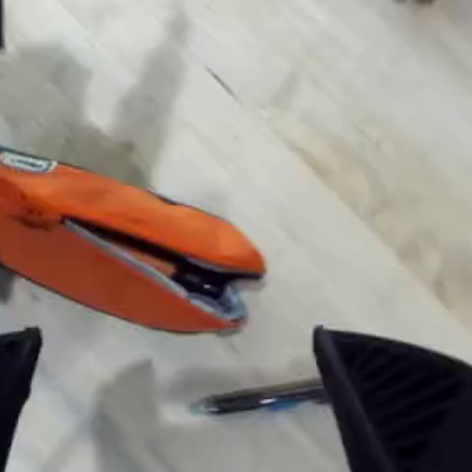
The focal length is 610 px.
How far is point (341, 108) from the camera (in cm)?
45.2
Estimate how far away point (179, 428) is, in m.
0.436
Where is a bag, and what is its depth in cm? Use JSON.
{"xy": [75, 224], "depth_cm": 35.0}
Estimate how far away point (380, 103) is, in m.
0.452
